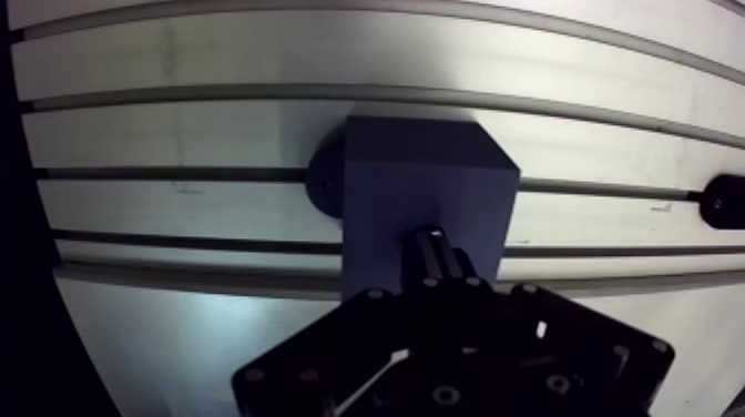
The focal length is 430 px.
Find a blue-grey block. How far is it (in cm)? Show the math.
Pixel: (430, 173)
Edges: (344, 207), (512, 211)
Apparent span = sqrt((512 - 344)^2 + (211 - 207)^2) = 168 px
Real span: about 7.3 cm
Distance = focal length * real span / apparent span = 430 * 7.3 / 168 = 18.7 cm
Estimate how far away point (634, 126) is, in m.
0.234
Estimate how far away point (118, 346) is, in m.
0.302
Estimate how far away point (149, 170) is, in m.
0.250
